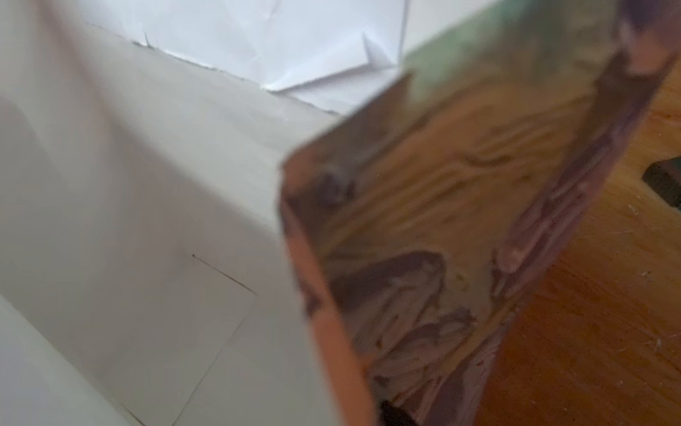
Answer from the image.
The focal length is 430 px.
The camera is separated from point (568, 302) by 33.0 cm.
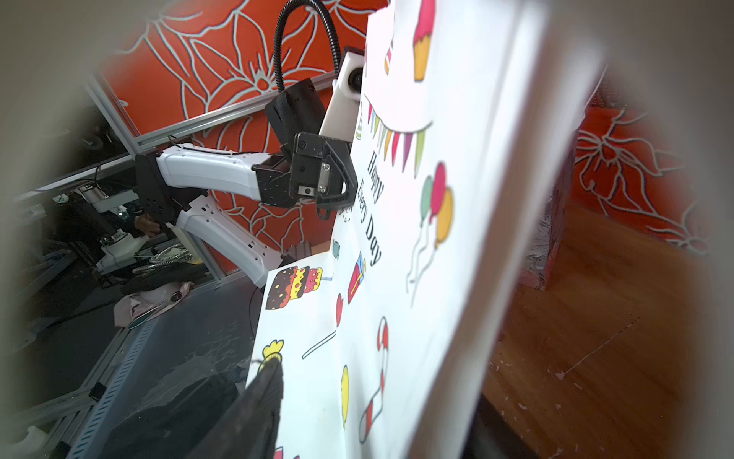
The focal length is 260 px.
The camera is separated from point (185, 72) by 60.2 cm.
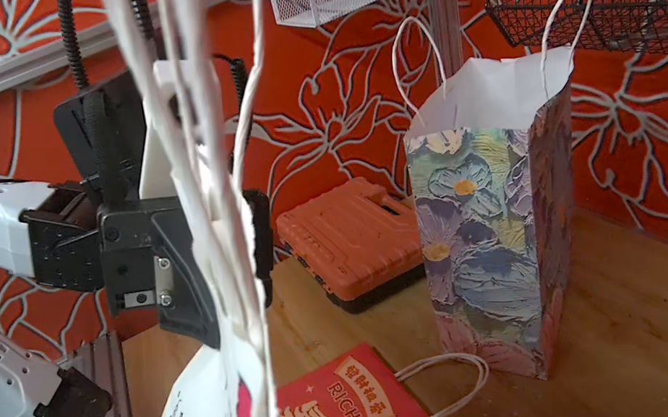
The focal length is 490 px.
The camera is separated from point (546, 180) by 50.9 cm.
